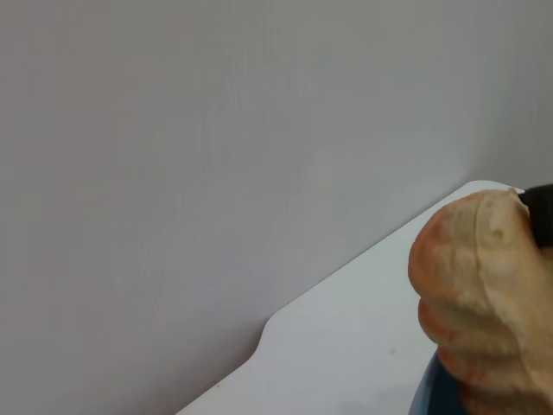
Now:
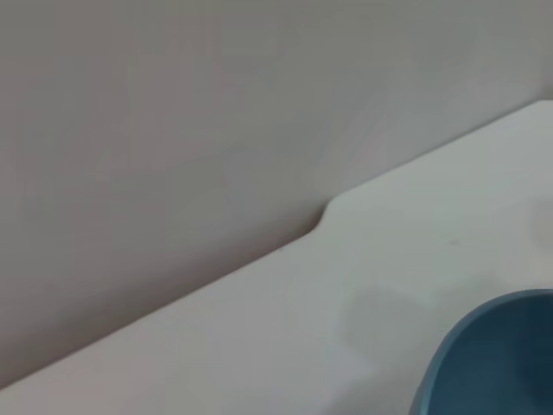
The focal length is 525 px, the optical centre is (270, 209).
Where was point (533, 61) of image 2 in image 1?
[453, 149]
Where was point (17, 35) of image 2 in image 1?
out of view
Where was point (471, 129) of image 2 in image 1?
[405, 221]
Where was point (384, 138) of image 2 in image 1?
[314, 249]
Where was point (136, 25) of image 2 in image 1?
[20, 209]
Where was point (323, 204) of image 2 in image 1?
[263, 323]
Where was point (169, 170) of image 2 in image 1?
[81, 331]
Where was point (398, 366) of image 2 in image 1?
out of view
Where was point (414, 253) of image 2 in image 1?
[355, 368]
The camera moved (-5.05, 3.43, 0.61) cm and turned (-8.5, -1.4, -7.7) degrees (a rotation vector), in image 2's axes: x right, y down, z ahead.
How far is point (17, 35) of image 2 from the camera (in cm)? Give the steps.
In image 1: out of view, so can't triangulate
Depth by eye ≈ 23.0 cm
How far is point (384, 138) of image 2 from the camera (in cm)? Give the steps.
In image 1: (314, 249)
Lens distortion: small
With the camera's turn undone = (314, 249) rotated by (8.5, 1.4, 7.7) degrees = (326, 178)
Parallax in x = 326 − 384 = -58 px
Pixels from centre = 326 − 270 = 56 px
Depth = (focal length × move right − pixels from centre × move ahead) ÷ parallax = (525 × (-5.05) − 56 × 0.61) ÷ (-58) = (-2651.25 − 34.16) ÷ (-58) = -2685.41 ÷ (-58) = 46.3 cm
